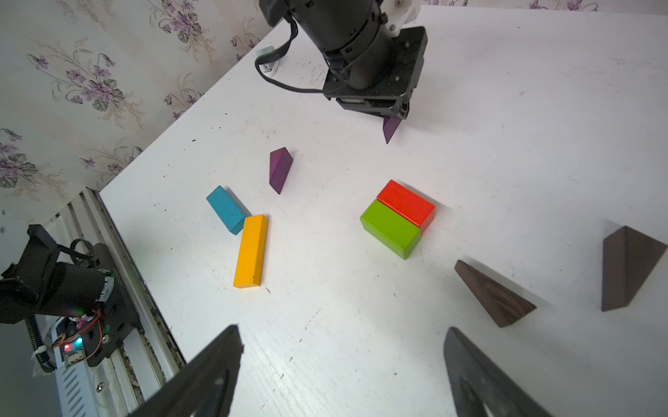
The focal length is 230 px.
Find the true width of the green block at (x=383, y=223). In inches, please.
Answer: 1.3 inches
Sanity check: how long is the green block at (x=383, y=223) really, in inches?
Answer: 2.5 inches
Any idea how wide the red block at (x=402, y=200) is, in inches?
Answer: 1.1 inches
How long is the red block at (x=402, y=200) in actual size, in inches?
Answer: 2.5 inches
